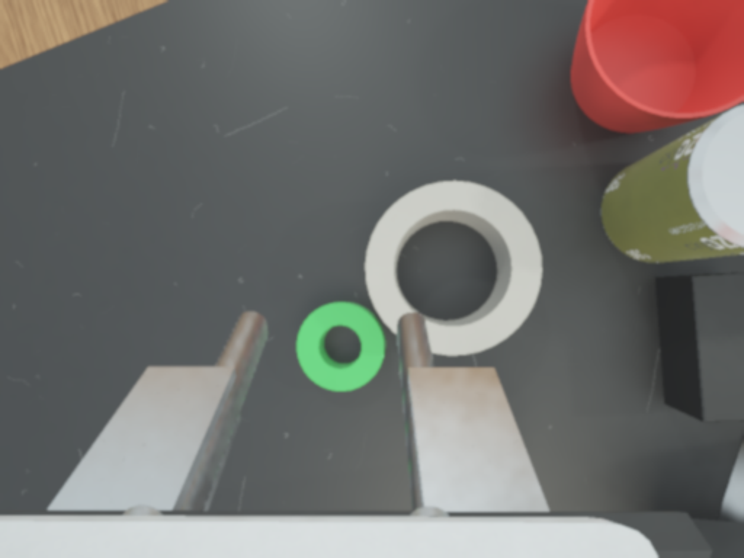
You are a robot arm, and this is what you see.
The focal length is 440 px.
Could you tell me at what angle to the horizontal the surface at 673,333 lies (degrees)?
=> 90 deg
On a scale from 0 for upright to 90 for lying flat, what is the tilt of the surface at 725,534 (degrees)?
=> 0 deg
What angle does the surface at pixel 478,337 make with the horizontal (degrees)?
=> 0 deg
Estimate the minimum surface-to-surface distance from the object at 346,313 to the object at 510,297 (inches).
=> 0.3 inches
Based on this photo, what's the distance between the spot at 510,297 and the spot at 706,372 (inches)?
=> 5.1 inches
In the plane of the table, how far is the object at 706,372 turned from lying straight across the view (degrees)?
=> 87 deg
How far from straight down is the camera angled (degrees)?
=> 5 deg
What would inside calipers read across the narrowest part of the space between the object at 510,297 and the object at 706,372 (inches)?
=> 3.7 inches
